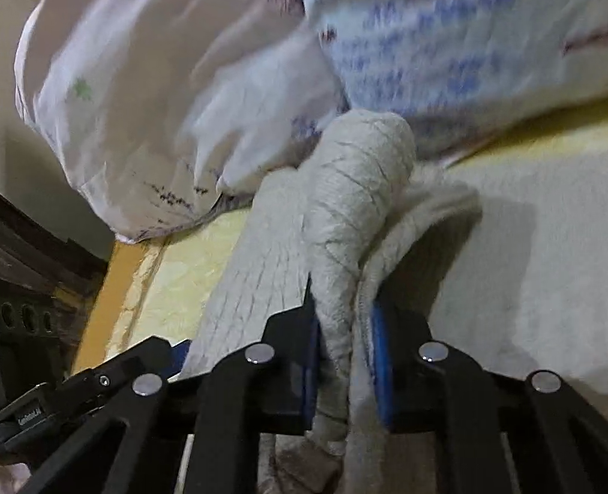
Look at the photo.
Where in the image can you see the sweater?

x=349, y=183

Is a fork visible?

No

